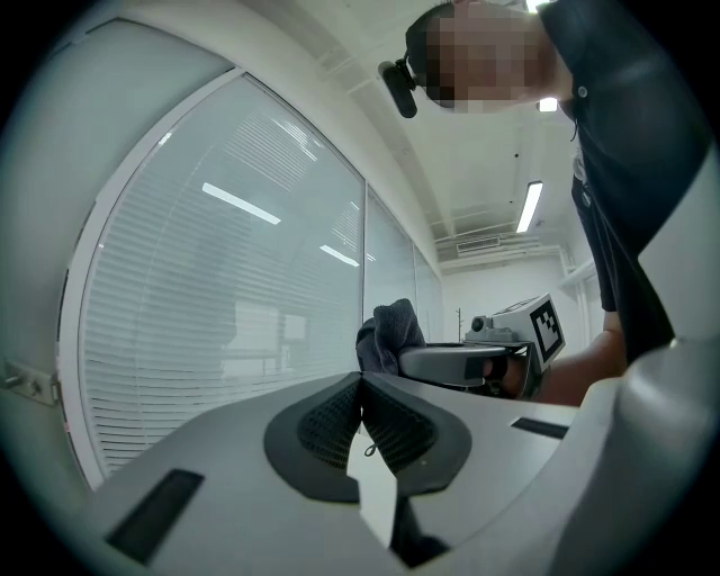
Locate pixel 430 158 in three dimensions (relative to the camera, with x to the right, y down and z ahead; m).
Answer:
(0.897, -1.680, 1.740)

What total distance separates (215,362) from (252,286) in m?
0.252

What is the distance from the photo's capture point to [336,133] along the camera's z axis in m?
0.905

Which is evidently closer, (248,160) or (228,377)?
(228,377)

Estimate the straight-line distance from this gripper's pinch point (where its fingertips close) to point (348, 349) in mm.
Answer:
747

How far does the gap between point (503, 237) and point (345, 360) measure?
3.533 meters

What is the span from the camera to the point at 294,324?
597 millimetres

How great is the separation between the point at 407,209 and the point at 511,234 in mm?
2349

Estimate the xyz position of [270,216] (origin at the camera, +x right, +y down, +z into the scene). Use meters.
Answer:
(-0.323, -0.269, 0.549)

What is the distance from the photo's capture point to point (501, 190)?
6.174ft

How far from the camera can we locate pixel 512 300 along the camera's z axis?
2448 mm

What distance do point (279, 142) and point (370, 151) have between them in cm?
103.6

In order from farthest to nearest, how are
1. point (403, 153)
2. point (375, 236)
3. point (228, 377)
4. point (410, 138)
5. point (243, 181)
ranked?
1. point (403, 153)
2. point (410, 138)
3. point (375, 236)
4. point (243, 181)
5. point (228, 377)

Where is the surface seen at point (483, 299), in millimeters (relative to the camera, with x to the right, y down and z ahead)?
(2283, 174, 2731)

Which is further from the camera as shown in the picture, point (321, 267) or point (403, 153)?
point (403, 153)

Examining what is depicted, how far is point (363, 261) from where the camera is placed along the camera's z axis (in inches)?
39.75

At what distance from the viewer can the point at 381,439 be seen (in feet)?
0.256

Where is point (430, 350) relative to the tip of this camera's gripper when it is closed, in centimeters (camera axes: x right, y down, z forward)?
(5.0, -0.4, 1.8)

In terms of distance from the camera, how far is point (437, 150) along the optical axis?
1.628 meters

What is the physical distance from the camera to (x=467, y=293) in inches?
114.85

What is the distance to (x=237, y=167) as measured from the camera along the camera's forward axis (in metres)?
0.436

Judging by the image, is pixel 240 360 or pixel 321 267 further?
pixel 321 267

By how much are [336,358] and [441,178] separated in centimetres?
254.9

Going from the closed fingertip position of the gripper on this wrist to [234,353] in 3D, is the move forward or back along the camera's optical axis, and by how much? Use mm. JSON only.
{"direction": "forward", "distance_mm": 305}

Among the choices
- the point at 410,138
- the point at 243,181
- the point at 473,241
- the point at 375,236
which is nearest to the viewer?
the point at 243,181

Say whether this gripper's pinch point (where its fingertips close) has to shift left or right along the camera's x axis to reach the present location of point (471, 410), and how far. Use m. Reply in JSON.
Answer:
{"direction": "right", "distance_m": 0.036}

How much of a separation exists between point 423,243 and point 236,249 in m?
2.266
